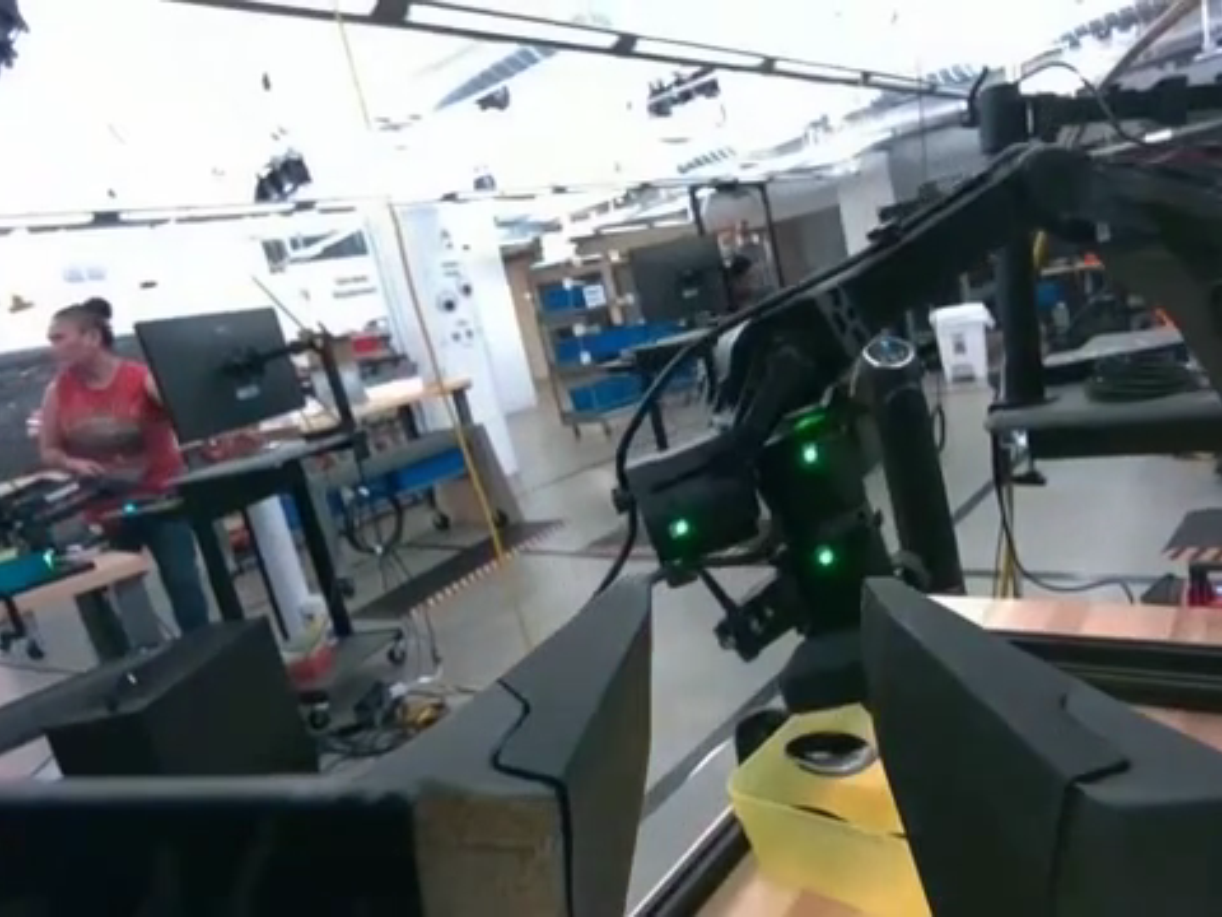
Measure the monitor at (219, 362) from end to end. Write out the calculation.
True size ≈ 41.9 cm
Opposite edges: (203, 314), (241, 428)
Apparent size = √((241 − 203)² + (428 − 314)²) = 120 px
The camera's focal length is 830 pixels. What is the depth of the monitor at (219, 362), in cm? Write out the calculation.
Distance = focal length × true size / apparent size = 830 × 41.9 / 120 = 289.8 cm
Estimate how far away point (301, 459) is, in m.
3.04
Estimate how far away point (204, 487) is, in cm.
291.2
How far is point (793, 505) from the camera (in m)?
0.48
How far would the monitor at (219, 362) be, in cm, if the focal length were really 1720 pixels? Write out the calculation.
Distance = focal length × true size / apparent size = 1720 × 41.9 / 120 = 600.6 cm
